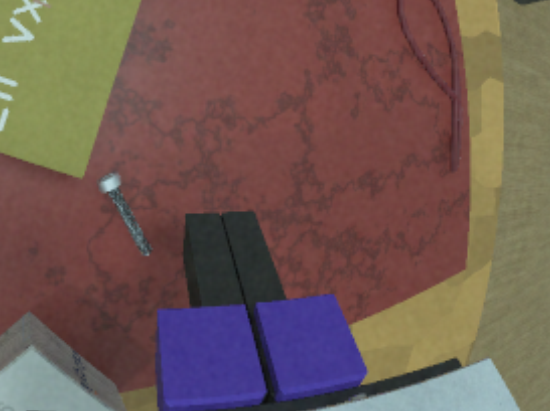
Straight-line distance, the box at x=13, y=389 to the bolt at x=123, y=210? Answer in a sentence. Measured point to point, the box at x=13, y=389 and the bolt at x=123, y=210 are 0.080 m apart.
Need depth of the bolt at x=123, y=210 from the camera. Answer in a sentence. From the look of it, the bolt at x=123, y=210 is 0.160 m from the camera.
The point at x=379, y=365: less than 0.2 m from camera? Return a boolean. False
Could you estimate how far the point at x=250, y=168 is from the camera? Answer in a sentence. The depth of the point at x=250, y=168 is 0.195 m.
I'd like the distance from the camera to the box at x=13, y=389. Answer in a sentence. Seen from the camera, the box at x=13, y=389 lies at a depth of 0.124 m.
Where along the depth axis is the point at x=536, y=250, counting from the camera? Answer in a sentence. Looking through the camera, the point at x=536, y=250 is about 1.870 m away.
